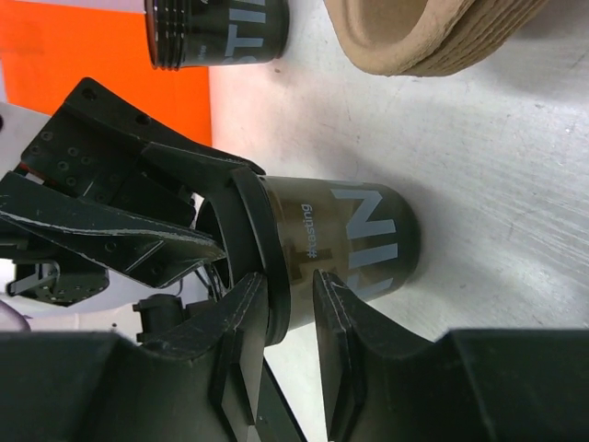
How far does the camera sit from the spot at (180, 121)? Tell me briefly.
It's about 568 mm away.
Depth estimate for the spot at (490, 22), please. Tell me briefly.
Its depth is about 98 mm.
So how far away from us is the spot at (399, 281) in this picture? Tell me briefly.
Approximately 200 mm.
